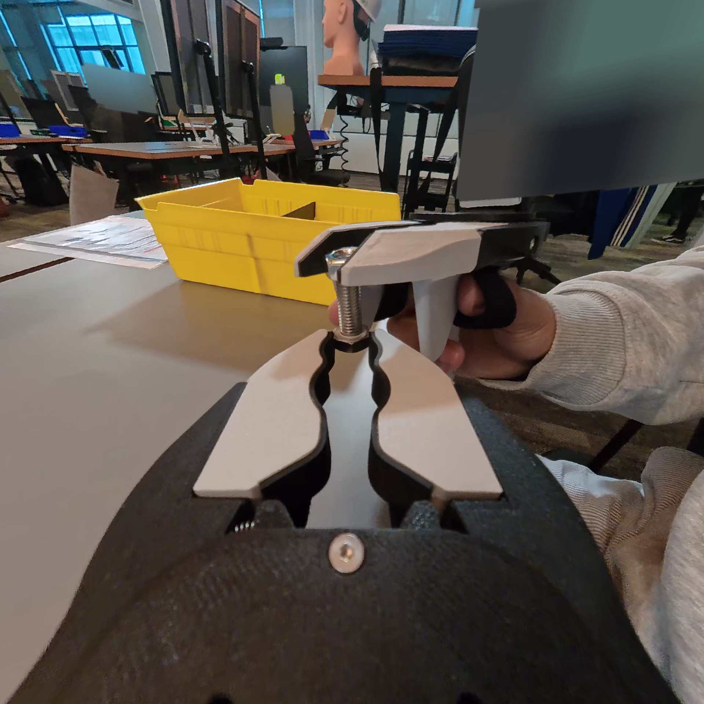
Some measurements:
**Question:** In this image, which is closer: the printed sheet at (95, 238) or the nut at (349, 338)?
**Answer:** the nut

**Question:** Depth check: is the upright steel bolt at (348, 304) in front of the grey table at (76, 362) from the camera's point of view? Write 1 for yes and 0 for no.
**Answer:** 1

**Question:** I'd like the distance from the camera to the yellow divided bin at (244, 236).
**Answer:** around 33.4 cm

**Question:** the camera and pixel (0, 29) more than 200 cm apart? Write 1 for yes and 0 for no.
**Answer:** 1

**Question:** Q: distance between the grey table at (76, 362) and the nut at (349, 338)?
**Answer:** around 29.2 cm

